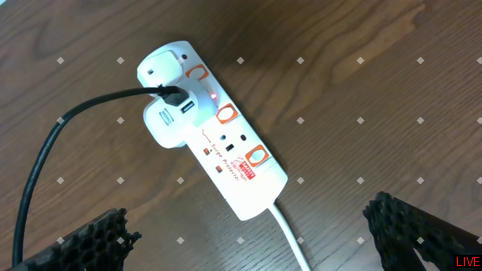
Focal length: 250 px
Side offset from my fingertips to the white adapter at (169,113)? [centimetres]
6.5 to the left
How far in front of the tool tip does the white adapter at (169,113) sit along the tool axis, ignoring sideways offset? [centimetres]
14.4
